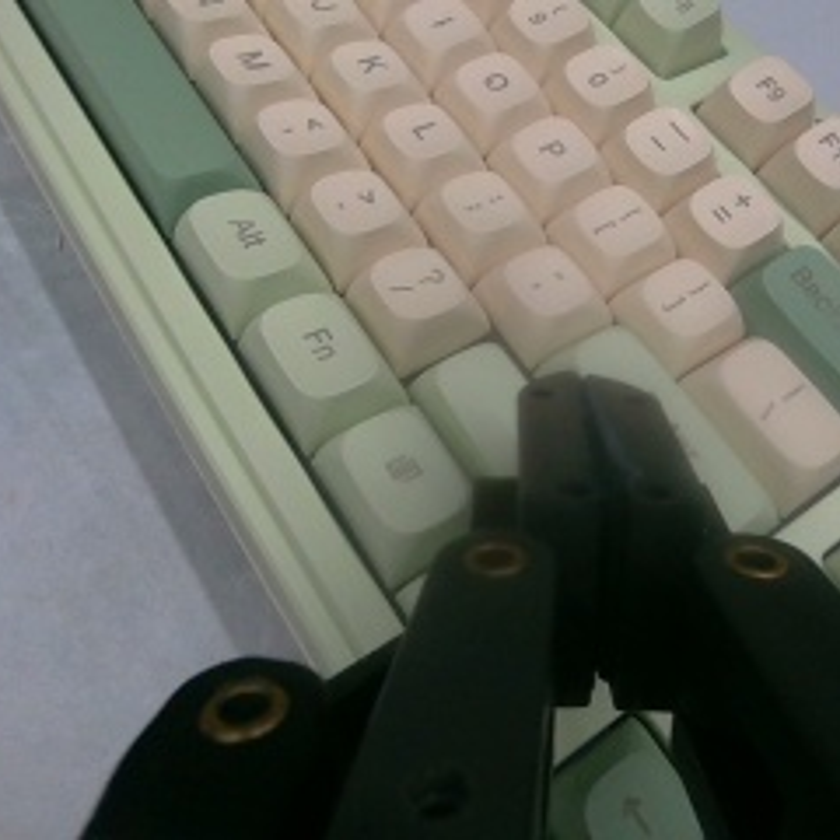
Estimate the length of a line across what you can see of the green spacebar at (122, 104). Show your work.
Physical size ≈ 1.7 cm
Opposite edges: (94, 124), (176, 70)
Size in the image = sqrt((176 - 94)^2 + (124 - 70)^2) = 98 px
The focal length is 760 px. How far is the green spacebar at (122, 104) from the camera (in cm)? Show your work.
Depth = focal length * physical size / size in the image = 760 * 1.7 / 98 = 13.2 cm
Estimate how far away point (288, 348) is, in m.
0.111
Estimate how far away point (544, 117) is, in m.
0.144
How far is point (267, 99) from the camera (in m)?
0.133
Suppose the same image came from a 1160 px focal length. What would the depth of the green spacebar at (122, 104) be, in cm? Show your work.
Depth = focal length * physical size / size in the image = 1160 * 1.7 / 98 = 20.1 cm
